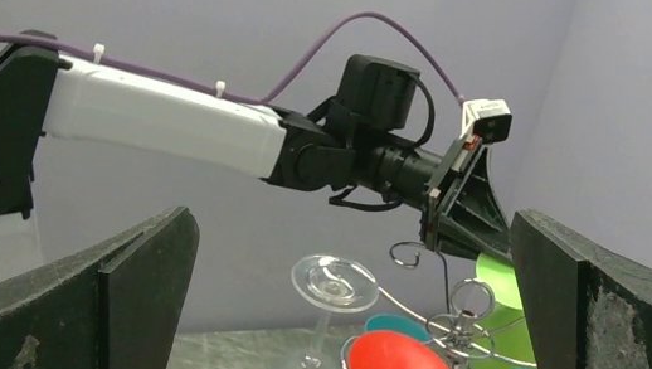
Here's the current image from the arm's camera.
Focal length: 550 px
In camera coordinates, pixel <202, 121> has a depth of 44 cm.
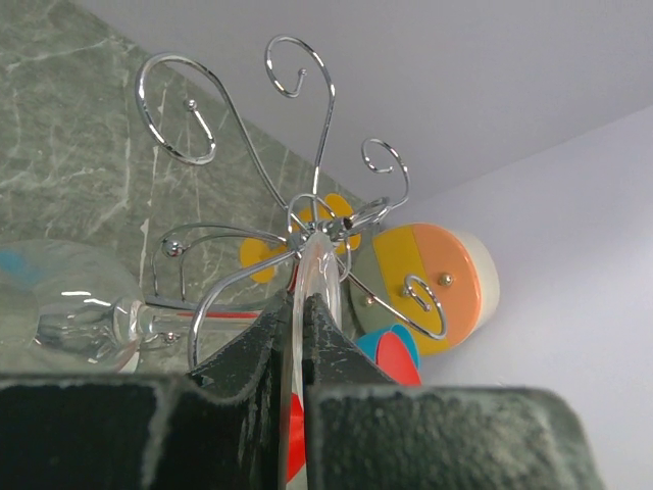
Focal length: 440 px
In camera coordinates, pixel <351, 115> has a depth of 81 cm.
